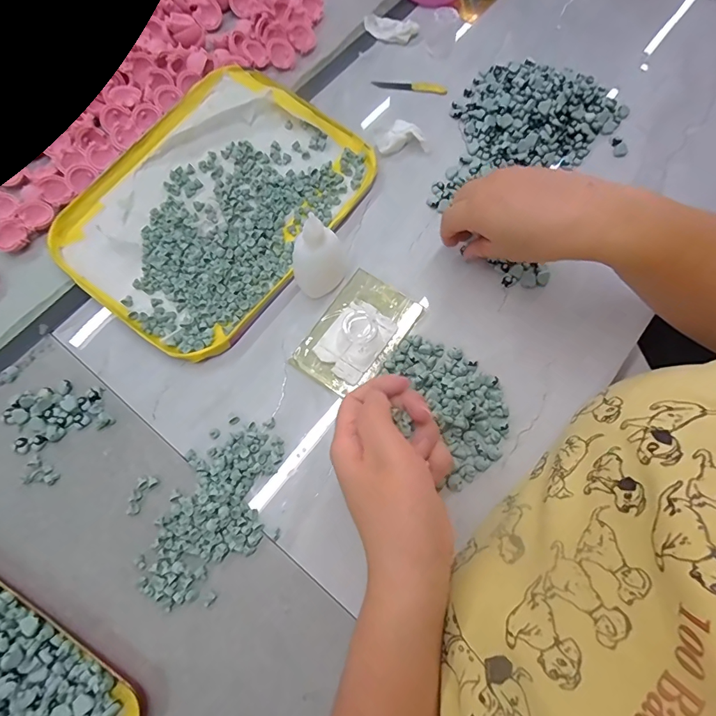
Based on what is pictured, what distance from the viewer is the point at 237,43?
0.447 meters

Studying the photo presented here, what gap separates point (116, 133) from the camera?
413 millimetres

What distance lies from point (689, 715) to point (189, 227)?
435 mm

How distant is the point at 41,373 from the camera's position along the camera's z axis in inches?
13.69

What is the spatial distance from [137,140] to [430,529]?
17.31 inches

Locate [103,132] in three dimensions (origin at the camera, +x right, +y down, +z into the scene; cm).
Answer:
(-25.2, -22.4, 41.1)

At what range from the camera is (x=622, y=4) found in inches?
20.29

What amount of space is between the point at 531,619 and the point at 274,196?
14.77 inches

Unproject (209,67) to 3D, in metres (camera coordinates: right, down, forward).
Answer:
(-0.157, -0.308, 0.439)

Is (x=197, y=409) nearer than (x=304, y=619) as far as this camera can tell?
No

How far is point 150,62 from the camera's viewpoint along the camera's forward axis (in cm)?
43.8

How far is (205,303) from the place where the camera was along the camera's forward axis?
360 millimetres

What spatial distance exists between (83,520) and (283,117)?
40.4 cm

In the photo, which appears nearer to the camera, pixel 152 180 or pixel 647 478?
pixel 647 478

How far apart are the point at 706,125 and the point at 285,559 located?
0.584 metres

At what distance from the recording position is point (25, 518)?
12.36 inches

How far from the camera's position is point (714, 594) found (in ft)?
0.518

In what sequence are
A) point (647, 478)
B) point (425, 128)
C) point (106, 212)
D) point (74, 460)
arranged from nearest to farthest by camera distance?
1. point (647, 478)
2. point (74, 460)
3. point (106, 212)
4. point (425, 128)

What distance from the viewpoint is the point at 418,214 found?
1.320ft

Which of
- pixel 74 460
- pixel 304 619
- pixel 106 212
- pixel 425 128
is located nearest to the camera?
pixel 304 619

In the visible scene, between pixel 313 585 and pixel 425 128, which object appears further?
pixel 425 128

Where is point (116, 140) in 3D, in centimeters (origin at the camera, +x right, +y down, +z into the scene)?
(-24.0, -21.6, 41.2)

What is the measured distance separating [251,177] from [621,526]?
15.66 inches
